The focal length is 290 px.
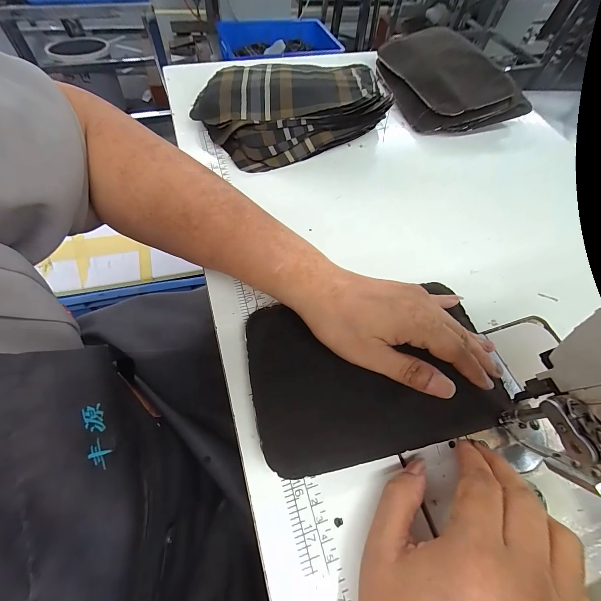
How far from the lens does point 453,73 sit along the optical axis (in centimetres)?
41.7

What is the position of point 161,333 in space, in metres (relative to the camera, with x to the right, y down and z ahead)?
(-0.161, 0.038, 0.338)

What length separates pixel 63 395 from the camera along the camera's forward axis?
17.0 centimetres

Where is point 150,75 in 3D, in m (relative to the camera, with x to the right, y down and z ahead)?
(-0.805, -1.211, 1.572)

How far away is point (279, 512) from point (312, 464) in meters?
0.04

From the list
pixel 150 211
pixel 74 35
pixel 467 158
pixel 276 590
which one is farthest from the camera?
pixel 74 35

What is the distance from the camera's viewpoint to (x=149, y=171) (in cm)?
20.9

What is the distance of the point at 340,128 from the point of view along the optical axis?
34.4cm

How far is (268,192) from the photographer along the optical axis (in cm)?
38.1

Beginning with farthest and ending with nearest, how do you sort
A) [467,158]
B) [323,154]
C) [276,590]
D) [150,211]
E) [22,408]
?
[467,158] → [323,154] → [150,211] → [276,590] → [22,408]

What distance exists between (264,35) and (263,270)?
5.613 feet

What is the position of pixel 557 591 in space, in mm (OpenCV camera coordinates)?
(119, 135, 135)

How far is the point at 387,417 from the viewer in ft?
0.71

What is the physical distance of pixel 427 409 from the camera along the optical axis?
22.2 cm

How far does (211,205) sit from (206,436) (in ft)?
0.82

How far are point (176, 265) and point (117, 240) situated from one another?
0.14 metres

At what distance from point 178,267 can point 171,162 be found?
56.2cm

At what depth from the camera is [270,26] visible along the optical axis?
1.39m

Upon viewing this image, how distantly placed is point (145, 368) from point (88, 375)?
137 millimetres

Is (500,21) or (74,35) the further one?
(500,21)

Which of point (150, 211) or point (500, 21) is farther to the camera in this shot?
point (500, 21)

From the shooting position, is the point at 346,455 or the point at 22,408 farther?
the point at 346,455

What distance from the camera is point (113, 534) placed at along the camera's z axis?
171mm
